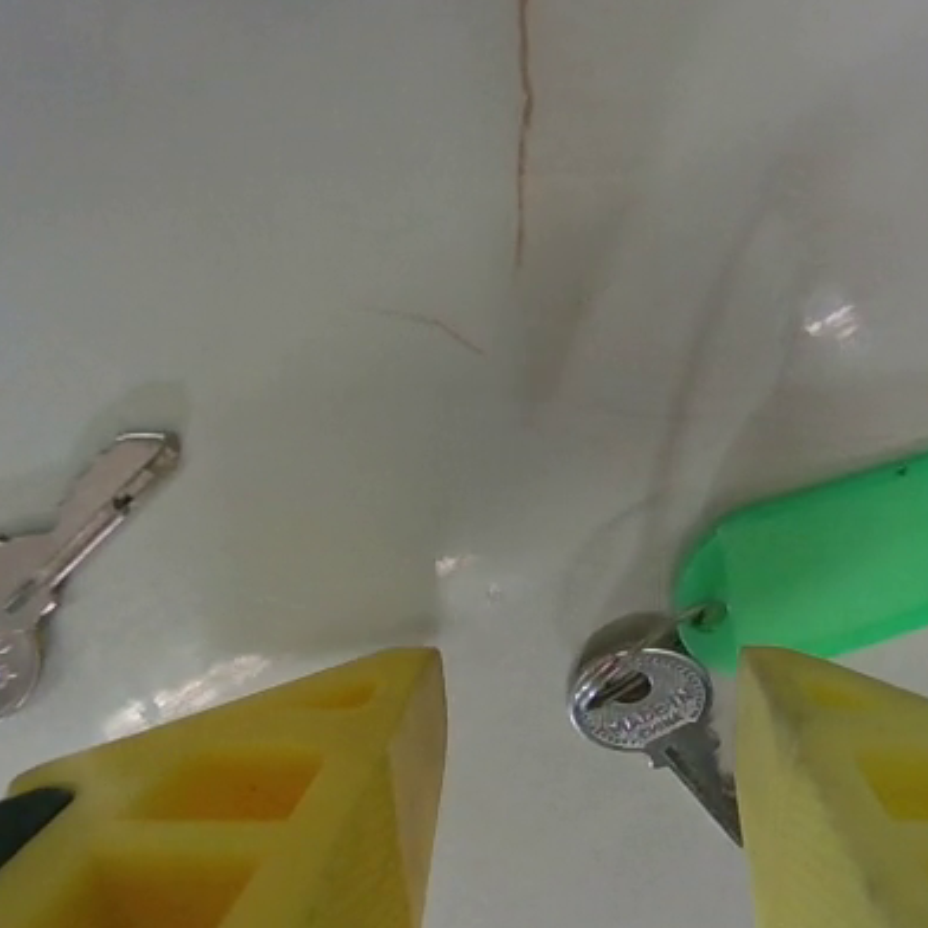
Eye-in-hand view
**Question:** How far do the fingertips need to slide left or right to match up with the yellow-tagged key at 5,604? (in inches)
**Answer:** 2.2 inches to the left

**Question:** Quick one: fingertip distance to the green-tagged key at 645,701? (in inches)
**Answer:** 0.7 inches

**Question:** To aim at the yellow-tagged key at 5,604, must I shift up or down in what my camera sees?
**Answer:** Up

